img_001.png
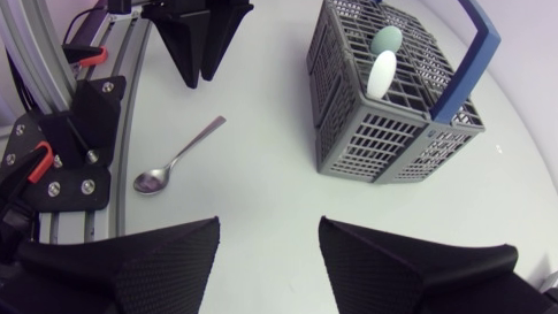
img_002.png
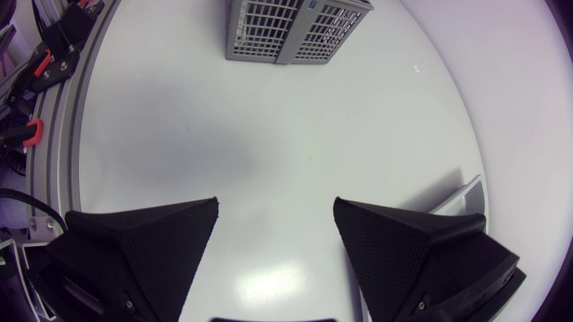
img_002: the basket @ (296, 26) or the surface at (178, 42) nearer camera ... the basket @ (296, 26)
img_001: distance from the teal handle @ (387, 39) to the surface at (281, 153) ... 16.3 cm
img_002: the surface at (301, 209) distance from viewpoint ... 20.6 cm
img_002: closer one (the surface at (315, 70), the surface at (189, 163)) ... the surface at (189, 163)
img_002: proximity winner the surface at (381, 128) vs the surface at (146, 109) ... the surface at (146, 109)
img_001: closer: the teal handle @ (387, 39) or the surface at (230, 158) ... the teal handle @ (387, 39)
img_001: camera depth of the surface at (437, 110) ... 18.3 cm
